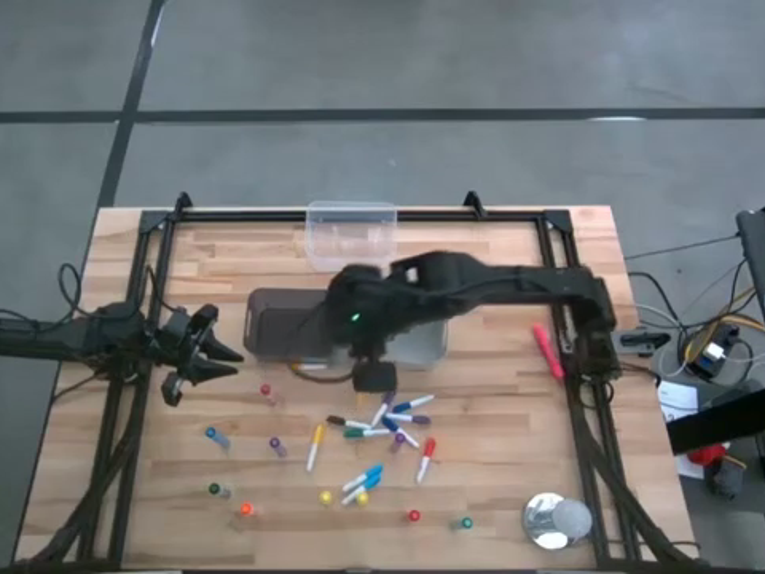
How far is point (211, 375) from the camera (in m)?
0.86
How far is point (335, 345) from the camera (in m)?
0.67
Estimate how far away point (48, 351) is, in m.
0.89
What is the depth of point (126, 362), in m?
0.92
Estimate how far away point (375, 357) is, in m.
0.72
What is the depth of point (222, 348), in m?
0.87
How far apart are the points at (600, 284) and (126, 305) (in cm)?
69.7
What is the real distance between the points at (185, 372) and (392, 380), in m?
0.34
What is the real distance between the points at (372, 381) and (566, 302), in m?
0.27
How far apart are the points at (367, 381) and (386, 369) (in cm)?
3.8
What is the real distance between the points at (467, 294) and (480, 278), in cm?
3.1
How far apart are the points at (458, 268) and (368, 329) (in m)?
0.16
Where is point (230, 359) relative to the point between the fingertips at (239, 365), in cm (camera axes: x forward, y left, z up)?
1.3, 1.9, 0.9
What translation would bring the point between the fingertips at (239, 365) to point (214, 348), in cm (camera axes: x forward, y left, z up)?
0.6, 4.5, 2.9
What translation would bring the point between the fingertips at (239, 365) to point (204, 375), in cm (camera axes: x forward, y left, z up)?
-0.9, 5.7, -1.5
